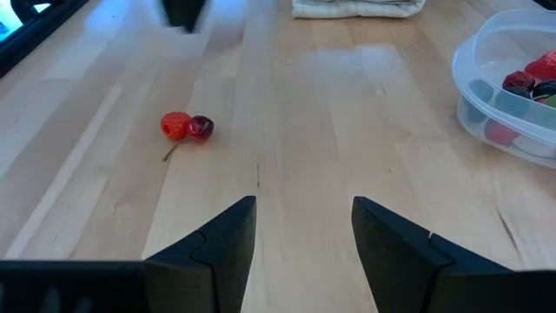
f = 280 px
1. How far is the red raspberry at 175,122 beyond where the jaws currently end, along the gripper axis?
5.5 inches
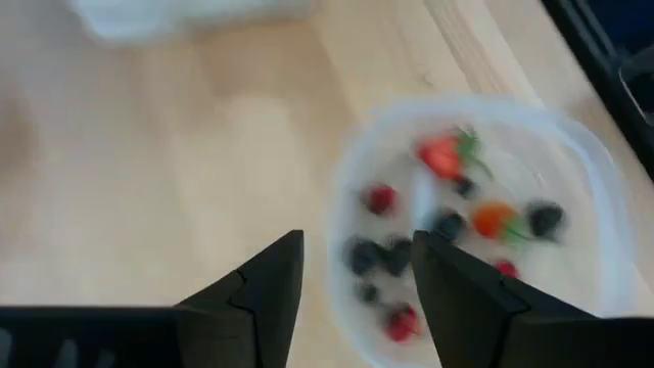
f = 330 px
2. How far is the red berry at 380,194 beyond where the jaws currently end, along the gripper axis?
4.7 inches
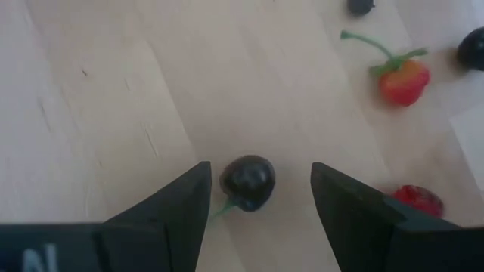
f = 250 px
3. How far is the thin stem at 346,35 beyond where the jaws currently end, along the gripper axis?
2.2 inches
